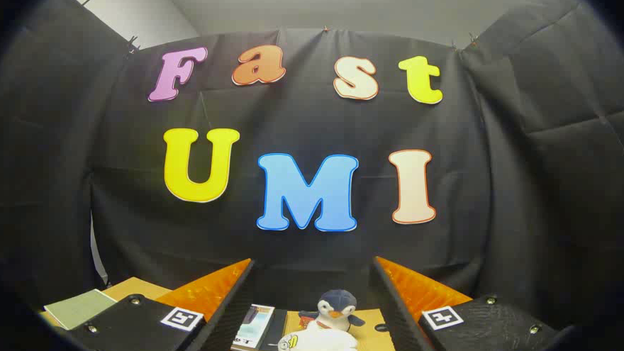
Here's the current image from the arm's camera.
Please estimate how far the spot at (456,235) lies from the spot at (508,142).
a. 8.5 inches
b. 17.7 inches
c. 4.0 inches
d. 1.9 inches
b

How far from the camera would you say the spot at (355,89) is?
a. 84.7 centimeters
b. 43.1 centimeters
a

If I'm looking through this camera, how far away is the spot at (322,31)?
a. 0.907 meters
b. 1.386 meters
a

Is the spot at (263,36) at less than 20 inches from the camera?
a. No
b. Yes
a

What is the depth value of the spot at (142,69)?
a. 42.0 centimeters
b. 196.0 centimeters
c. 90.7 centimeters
c

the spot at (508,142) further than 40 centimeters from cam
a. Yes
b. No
a

